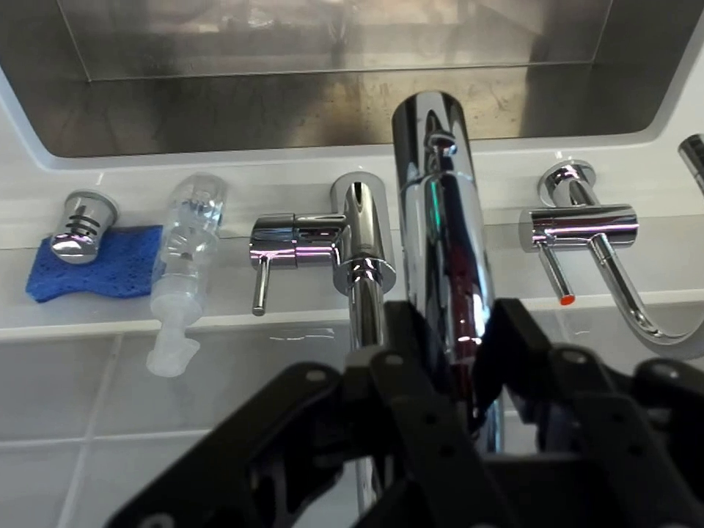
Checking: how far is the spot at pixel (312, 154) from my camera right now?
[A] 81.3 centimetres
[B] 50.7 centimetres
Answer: B
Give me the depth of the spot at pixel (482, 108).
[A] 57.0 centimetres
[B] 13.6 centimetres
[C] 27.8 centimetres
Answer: A
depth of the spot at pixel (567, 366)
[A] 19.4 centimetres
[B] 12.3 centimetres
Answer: B
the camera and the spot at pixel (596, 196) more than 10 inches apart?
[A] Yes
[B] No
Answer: A
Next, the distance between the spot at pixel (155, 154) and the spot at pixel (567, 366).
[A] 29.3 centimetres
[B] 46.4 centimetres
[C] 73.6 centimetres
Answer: B
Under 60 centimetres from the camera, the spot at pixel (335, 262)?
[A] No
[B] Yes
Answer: B
